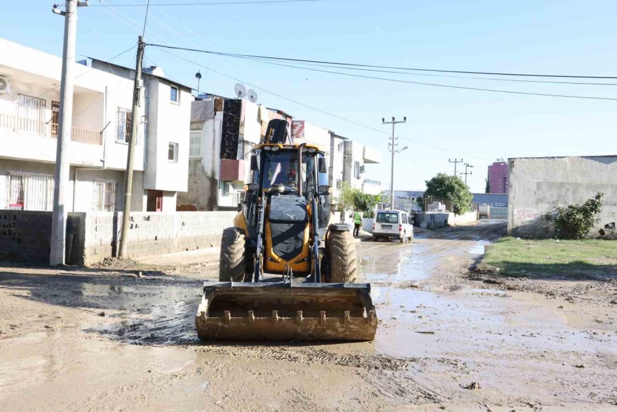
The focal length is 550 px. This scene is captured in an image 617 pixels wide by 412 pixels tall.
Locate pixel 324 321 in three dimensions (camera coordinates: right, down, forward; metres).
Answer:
(0.22, 1.54, 7.35)

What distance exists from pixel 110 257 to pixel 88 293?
16.8 feet

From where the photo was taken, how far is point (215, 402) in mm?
5375

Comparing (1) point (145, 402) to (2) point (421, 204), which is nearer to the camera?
(1) point (145, 402)

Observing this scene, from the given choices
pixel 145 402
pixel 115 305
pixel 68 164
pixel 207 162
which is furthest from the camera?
pixel 207 162

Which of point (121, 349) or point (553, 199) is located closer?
point (121, 349)

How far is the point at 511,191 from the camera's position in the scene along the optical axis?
3675 cm

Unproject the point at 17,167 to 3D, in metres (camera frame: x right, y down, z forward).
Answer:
(-10.87, -1.45, 20.45)

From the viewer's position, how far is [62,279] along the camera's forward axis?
1304 centimetres

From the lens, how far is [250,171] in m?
9.94

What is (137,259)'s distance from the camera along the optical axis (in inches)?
686

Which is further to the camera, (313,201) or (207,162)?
(207,162)

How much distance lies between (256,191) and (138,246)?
9311mm

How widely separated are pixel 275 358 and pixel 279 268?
2.16 meters

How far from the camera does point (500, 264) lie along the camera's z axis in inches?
733

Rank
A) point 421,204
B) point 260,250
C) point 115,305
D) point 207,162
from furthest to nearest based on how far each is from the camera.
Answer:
point 421,204
point 207,162
point 115,305
point 260,250

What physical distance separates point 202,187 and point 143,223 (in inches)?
567

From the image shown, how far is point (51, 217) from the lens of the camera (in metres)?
15.3

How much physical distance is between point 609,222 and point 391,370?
33.5m

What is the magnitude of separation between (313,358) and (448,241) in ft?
91.8

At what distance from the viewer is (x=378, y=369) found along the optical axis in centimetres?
654

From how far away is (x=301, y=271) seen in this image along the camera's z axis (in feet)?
29.5

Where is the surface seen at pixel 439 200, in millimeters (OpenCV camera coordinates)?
(14782, -582, 61969)
